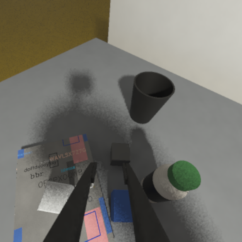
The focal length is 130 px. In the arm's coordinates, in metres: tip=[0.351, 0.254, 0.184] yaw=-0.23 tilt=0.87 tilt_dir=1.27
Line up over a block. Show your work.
Block: at (120, 207)
Going straight down, the gripper lands at: (104, 182)
Error right in the picture ~ 0.020 m
Error up in the picture ~ -0.036 m
Picture right, in the arm's axes = (cos(yaw), sin(yaw)) = (cos(-0.23), sin(-0.23)) = (0.974, -0.228)
Picture up, in the arm's axes = (-sin(yaw), cos(yaw)) = (0.228, 0.974)
Move = error right * picture right + error up * picture up = 0.020 * (0.974, -0.228) + (-0.036) * (0.228, 0.974) = (0.011, -0.040) m
New position = tip + move = (0.351, 0.254) + (0.011, -0.040) = (0.362, 0.214) m
Length of the move = sqrt(0.011**2 + (-0.040)**2) = 0.041 m
Lined up already (within 0.02 m)? 0.041 >= 0.02, so no
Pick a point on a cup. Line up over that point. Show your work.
Cup: at (146, 103)
Going straight down, the gripper lands at: (104, 182)
Error right in the picture ~ 0.066 m
Error up in the picture ~ 0.121 m
Picture right, in the arm's axes = (cos(yaw), sin(yaw)) = (cos(-0.23), sin(-0.23)) = (0.974, -0.228)
Picture up, in the arm's axes = (-sin(yaw), cos(yaw)) = (0.228, 0.974)
Move = error right * picture right + error up * picture up = 0.066 * (0.974, -0.228) + 0.121 * (0.228, 0.974) = (0.092, 0.103) m
New position = tip + move = (0.351, 0.254) + (0.092, 0.103) = (0.443, 0.357) m
Length of the move = sqrt(0.092**2 + 0.103**2) = 0.138 m
Lined up already (within 0.02 m)? 0.138 >= 0.02, so no
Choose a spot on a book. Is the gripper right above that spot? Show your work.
Book: at (58, 169)
Going straight down, the gripper lands at: (104, 182)
Error right in the picture ~ -0.079 m
Error up in the picture ~ 0.014 m
Picture right, in the arm's axes = (cos(yaw), sin(yaw)) = (cos(-0.23), sin(-0.23)) = (0.974, -0.228)
Picture up, in the arm's axes = (-sin(yaw), cos(yaw)) = (0.228, 0.974)
Move = error right * picture right + error up * picture up = -0.079 * (0.974, -0.228) + 0.014 * (0.228, 0.974) = (-0.074, 0.032) m
New position = tip + move = (0.351, 0.254) + (-0.074, 0.032) = (0.277, 0.286) m
Length of the move = sqrt((-0.074)**2 + 0.032**2) = 0.081 m
Lined up (within 0.02 m)? 0.081 >= 0.02, so no
